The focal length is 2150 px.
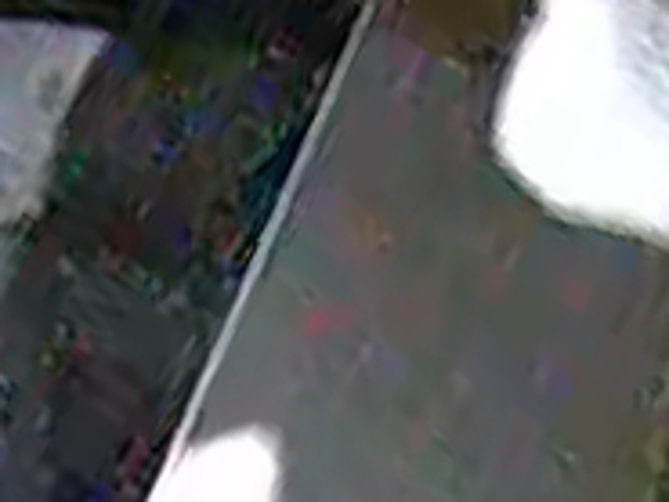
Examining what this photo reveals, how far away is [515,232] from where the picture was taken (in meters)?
0.895

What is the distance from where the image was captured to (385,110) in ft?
2.934

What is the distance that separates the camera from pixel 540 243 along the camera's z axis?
89.7 cm

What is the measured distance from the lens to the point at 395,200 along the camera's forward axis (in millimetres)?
897

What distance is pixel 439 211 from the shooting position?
896 millimetres

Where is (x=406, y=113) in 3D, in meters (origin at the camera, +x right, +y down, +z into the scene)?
(0.030, -0.057, 0.897)

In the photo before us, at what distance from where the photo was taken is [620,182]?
89.7cm

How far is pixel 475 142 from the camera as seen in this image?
89.9 cm

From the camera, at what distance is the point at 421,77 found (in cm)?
89.3

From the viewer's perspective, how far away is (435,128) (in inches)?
35.43

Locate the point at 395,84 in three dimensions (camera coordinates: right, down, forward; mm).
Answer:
(25, -69, 894)
